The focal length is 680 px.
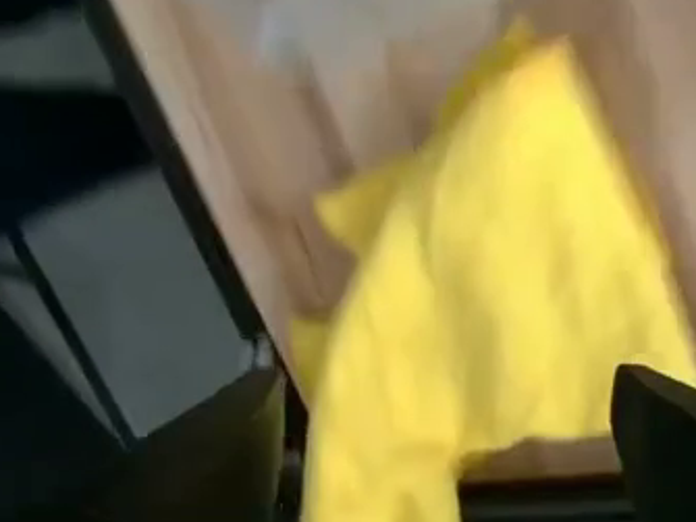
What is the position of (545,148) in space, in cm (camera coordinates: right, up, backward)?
(7.5, 4.3, -25.5)

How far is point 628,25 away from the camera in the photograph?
9.64 inches

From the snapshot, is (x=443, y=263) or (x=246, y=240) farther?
(x=246, y=240)

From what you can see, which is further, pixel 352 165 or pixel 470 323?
pixel 352 165

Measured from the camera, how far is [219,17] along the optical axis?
33.0 centimetres

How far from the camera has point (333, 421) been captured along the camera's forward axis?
322 mm

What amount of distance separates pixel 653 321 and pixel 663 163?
2.49 inches

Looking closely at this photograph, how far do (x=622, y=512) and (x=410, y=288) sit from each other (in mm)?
157

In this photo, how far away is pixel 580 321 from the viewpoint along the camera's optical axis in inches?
10.83

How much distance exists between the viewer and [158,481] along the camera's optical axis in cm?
6.8

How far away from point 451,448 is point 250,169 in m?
0.175

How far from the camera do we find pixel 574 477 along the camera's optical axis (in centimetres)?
33.5

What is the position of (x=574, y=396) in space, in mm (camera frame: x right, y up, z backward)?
(99, -59, -289)

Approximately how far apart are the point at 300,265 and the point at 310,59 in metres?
0.109

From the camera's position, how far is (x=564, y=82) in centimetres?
24.9

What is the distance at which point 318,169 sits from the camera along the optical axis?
336 millimetres

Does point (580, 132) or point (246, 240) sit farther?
point (246, 240)

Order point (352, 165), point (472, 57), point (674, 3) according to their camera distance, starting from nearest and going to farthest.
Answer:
1. point (674, 3)
2. point (472, 57)
3. point (352, 165)

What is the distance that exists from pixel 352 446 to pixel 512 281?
117 millimetres

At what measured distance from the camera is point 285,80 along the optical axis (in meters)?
0.326

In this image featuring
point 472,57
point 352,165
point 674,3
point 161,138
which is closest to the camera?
point 674,3

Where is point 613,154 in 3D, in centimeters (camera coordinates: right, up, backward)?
(10.5, 4.2, -26.2)

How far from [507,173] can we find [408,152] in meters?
0.062
